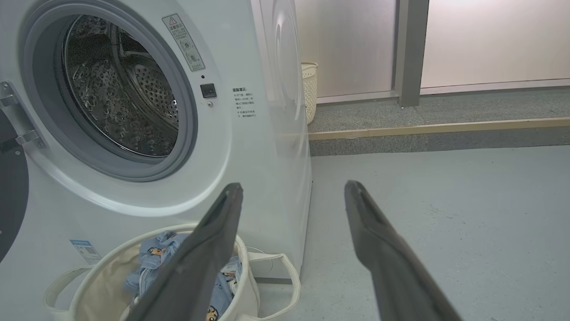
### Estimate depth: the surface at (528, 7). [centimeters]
Depth: 103.0cm.

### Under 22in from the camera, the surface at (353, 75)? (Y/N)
N

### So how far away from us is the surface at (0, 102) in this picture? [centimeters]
Close to 46.7cm.

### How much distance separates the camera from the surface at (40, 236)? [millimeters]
Roughly 644mm.

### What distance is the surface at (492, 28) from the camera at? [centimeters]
Looks like 110.8cm.

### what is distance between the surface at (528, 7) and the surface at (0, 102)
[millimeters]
I'd say 1760mm.

